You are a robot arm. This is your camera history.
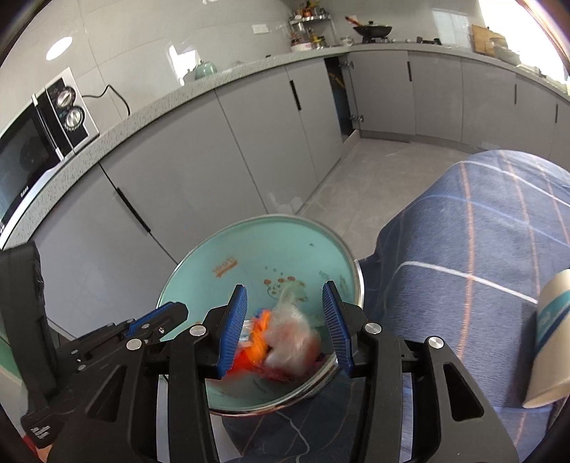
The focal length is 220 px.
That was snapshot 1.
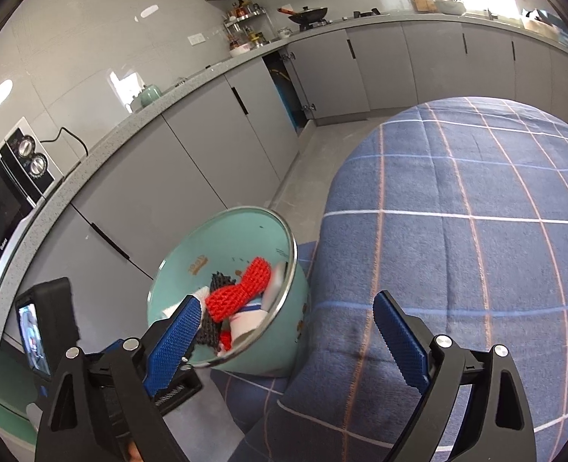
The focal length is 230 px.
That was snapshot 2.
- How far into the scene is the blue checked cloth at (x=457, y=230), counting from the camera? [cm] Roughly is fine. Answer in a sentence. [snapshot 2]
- The blue checked cloth at (x=457, y=230) sits 16 centimetres from the camera.
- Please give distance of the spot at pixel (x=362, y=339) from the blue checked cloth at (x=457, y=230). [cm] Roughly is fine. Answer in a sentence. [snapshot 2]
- Taking depth into account, the spot at pixel (x=362, y=339) and the blue checked cloth at (x=457, y=230) are 12 centimetres apart.
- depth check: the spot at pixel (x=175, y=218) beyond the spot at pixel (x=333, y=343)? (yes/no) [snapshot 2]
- yes
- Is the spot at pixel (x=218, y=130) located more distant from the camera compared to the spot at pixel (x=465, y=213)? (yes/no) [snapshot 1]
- yes
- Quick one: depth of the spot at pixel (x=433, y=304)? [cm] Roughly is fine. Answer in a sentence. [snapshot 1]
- The z-distance from the camera to the spot at pixel (x=433, y=304) is 12 centimetres.
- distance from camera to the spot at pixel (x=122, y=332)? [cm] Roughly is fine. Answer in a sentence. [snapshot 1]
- As far as I can tell, the spot at pixel (x=122, y=332) is 14 centimetres from the camera.
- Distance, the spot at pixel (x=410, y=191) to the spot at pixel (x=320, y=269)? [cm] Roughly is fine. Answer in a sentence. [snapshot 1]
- Between the spot at pixel (x=410, y=191) and the spot at pixel (x=320, y=269), the distance is 108 centimetres.
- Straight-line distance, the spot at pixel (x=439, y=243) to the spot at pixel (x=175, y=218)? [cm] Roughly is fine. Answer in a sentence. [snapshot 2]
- The segment joining the spot at pixel (x=439, y=243) and the spot at pixel (x=175, y=218) has a length of 71 centimetres.
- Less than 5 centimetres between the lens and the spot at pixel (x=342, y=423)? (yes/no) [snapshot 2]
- no
